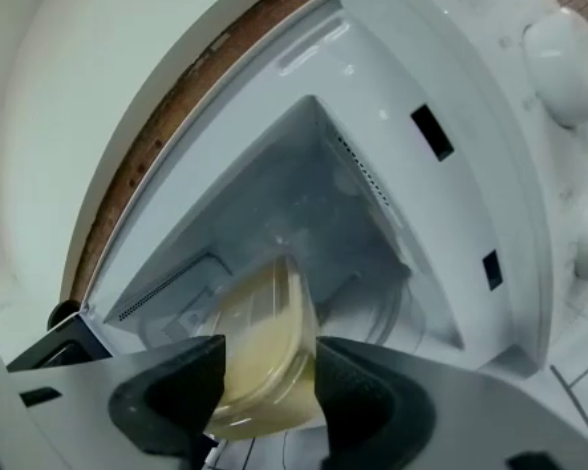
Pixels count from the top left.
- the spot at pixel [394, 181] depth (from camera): 0.082 metres
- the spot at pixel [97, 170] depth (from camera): 0.455 metres
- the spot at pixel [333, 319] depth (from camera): 0.227 metres
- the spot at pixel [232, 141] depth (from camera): 0.085 metres
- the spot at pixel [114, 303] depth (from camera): 0.135 metres
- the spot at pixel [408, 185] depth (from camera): 0.082 metres
